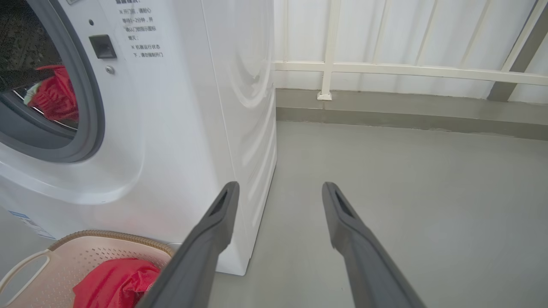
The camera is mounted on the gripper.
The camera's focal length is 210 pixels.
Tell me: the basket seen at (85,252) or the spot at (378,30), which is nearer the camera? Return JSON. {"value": "basket seen at (85,252)"}
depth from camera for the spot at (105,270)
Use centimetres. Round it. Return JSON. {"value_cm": 41}
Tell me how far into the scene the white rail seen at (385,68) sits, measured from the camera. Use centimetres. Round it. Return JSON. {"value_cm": 101}
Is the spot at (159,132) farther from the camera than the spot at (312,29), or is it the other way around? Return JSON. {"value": "spot at (312,29)"}
